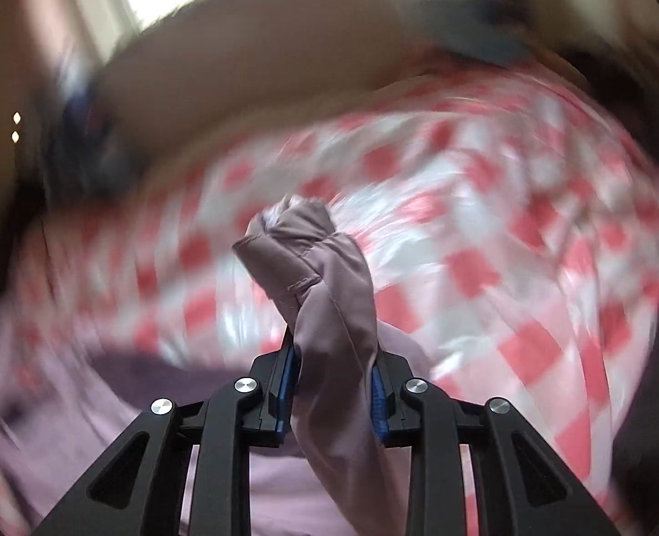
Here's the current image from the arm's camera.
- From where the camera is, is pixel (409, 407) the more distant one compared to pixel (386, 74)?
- Nope
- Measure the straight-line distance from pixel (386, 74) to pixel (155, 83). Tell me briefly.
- Just about 62 cm.
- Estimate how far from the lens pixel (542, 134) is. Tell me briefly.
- I'd estimate 30 cm.
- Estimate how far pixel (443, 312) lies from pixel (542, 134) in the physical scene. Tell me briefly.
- It's about 34 cm.
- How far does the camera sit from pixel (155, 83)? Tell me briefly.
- It's about 49 cm away.
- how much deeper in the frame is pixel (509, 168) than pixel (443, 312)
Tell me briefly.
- Pixel (509, 168) is 6 cm farther back.
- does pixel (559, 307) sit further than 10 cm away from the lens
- Yep
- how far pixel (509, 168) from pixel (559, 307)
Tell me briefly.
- Approximately 19 cm.
